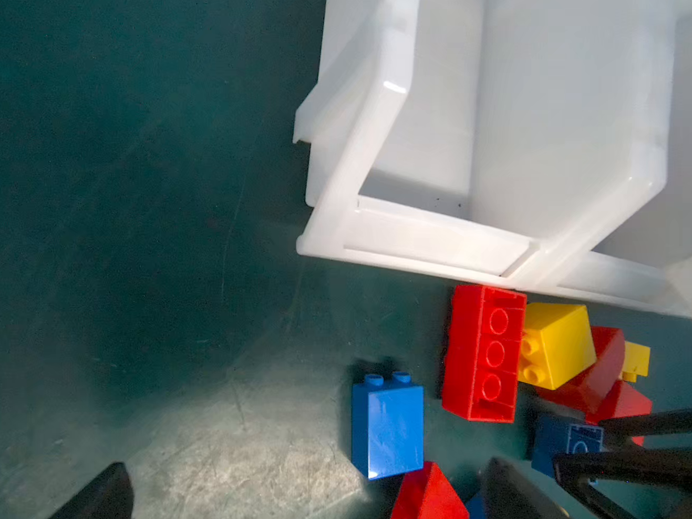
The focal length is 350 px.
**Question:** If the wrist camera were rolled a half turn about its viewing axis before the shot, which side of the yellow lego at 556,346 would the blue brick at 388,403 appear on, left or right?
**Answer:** right

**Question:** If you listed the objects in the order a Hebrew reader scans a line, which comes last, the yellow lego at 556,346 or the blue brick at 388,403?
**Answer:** the blue brick

